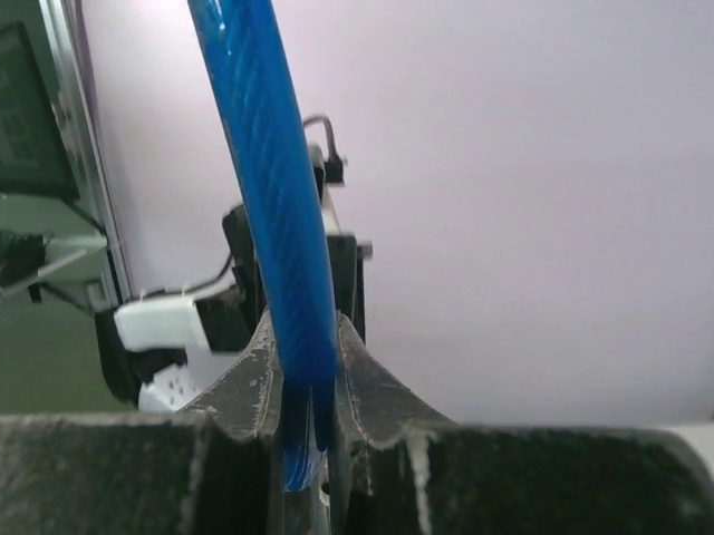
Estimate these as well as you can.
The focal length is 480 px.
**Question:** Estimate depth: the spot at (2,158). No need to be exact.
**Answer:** 26 inches or so.

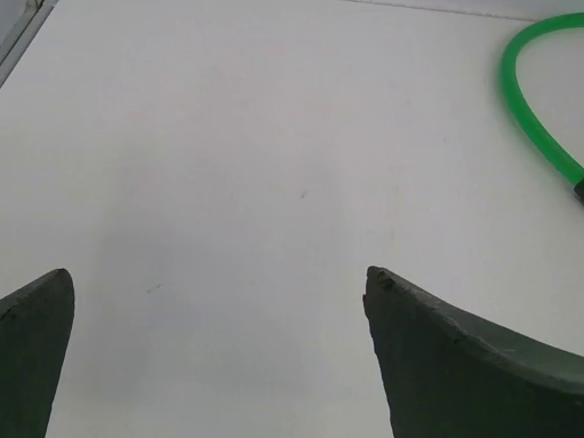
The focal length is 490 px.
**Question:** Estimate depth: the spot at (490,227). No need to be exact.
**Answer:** 13 inches or so.

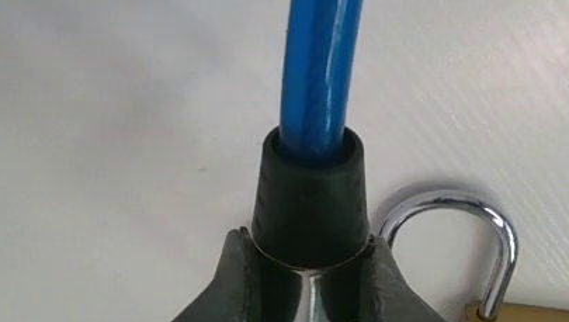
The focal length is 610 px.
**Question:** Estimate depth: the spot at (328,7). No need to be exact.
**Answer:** 4 inches or so.

